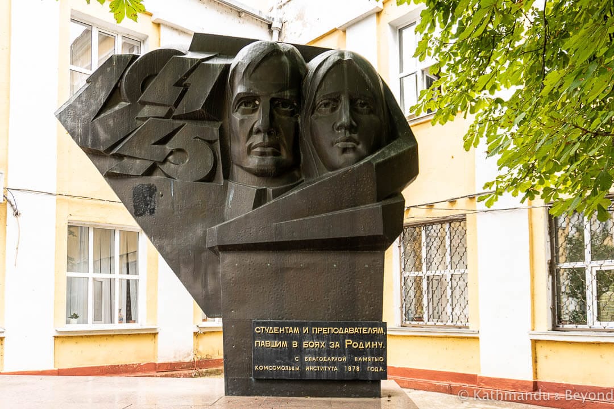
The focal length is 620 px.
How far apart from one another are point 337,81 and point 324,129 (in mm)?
339

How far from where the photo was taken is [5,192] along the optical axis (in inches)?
355

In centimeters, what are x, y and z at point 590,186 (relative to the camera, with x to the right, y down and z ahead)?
(185, -12, 402)

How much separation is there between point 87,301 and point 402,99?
6318mm

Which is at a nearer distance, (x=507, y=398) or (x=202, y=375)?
(x=507, y=398)

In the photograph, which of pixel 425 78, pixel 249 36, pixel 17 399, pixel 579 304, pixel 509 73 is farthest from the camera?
pixel 249 36

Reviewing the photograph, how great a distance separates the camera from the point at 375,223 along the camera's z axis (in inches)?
160

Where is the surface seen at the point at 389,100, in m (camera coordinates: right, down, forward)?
(0.61, -0.77, 4.55)

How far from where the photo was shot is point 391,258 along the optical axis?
34.0 ft

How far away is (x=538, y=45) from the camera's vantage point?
4863mm

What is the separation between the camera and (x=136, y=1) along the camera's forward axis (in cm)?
441

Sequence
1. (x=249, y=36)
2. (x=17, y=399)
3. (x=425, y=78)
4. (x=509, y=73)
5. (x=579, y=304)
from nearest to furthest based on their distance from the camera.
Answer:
(x=17, y=399) < (x=509, y=73) < (x=579, y=304) < (x=425, y=78) < (x=249, y=36)

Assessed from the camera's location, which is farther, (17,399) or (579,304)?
(579,304)

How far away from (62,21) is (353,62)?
7.49m

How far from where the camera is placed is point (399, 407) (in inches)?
148

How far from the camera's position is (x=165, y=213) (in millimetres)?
4484

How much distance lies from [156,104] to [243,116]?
2.37 feet

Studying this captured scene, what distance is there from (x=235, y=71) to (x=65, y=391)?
8.19 feet

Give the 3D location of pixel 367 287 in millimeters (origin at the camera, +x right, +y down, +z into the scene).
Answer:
(407, 556, 4145)

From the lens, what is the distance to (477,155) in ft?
30.2

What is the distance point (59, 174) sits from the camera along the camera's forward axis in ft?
32.3

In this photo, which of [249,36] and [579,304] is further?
[249,36]

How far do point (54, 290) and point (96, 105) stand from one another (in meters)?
5.72
